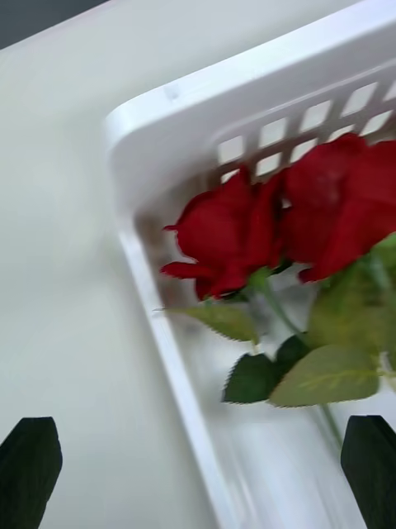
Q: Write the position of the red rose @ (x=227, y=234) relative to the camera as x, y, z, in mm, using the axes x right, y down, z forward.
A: (17, -16, 168)
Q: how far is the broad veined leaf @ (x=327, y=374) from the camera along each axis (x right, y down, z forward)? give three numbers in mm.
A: (76, 62, 184)
